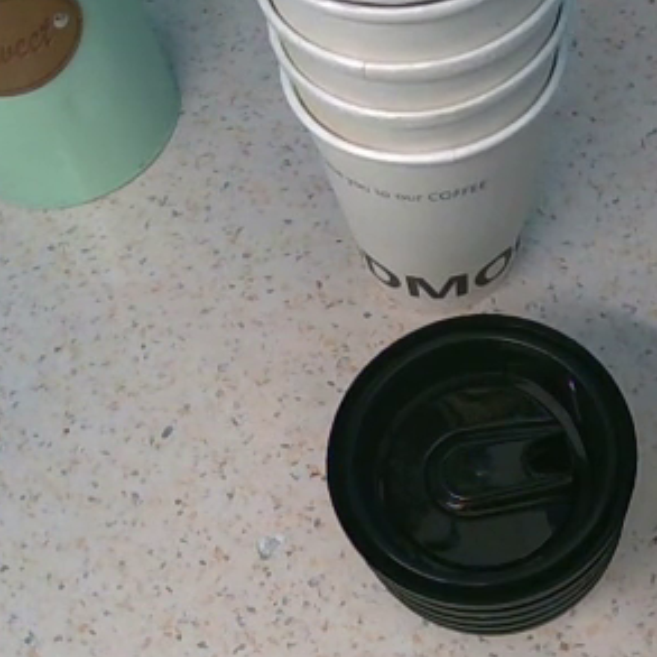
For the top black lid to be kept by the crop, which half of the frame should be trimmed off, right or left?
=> Left
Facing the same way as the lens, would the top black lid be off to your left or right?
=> Right
